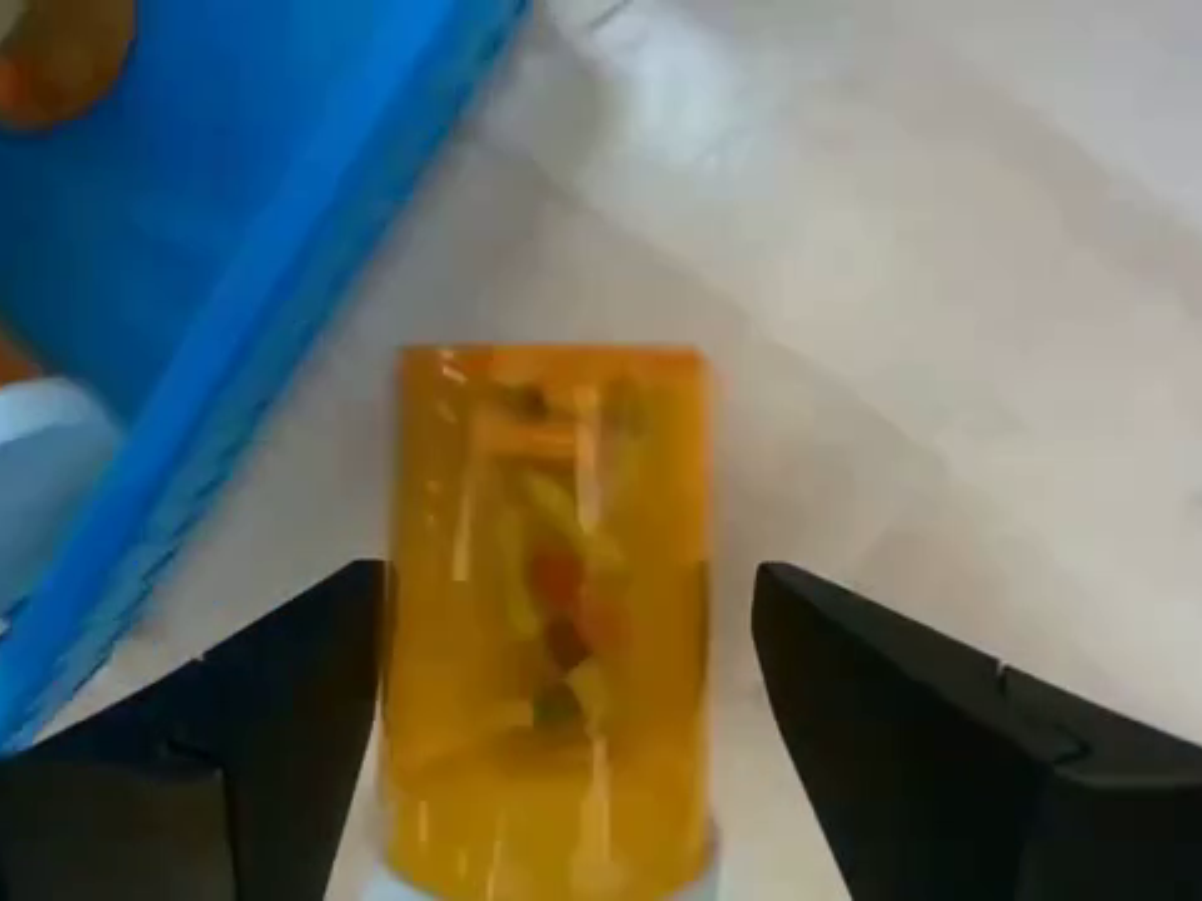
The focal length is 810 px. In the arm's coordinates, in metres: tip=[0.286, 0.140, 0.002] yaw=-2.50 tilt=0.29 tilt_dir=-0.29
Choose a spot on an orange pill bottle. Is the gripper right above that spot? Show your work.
Orange pill bottle: at (547, 752)
Where the gripper would land: (573, 590)
Offset right in the picture ≈ -0.001 m
Offset up in the picture ≈ -0.015 m
Picture right, in the arm's axes = (cos(yaw), sin(yaw)) = (cos(-2.50), sin(-2.50)) = (-0.801, -0.598)
Picture up, in the arm's axes = (-sin(yaw), cos(yaw)) = (0.598, -0.801)
Move = offset right * picture right + offset up * picture up = -0.001 * (-0.801, -0.598) + (-0.015) * (0.598, -0.801) = (-0.008, 0.013) m
Target = tip + move = (0.286, 0.140) + (-0.008, 0.013) = (0.278, 0.153) m
Length of the move = sqrt((-0.008)^2 + 0.013^2) = 0.015 m
Lined up (within 0.02 m)? 0.015 < 0.02, so yes
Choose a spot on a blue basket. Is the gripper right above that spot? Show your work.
Blue basket: at (156, 234)
Where the gripper would land: (573, 590)
Offset right in the picture ≈ -0.066 m
Offset up in the picture ≈ 0.050 m
Picture right, in the arm's axes = (cos(yaw), sin(yaw)) = (cos(-2.50), sin(-2.50)) = (-0.801, -0.598)
Picture up, in the arm's axes = (-sin(yaw), cos(yaw)) = (0.598, -0.801)
Move = offset right * picture right + offset up * picture up = -0.066 * (-0.801, -0.598) + 0.050 * (0.598, -0.801) = (0.083, -0.001) m
Target = tip + move = (0.286, 0.140) + (0.083, -0.001) = (0.369, 0.139) m
Length of the move = sqrt(0.083^2 + (-0.001)^2) = 0.083 m
Lined up (within 0.02 m)? 0.083 >= 0.02, so no
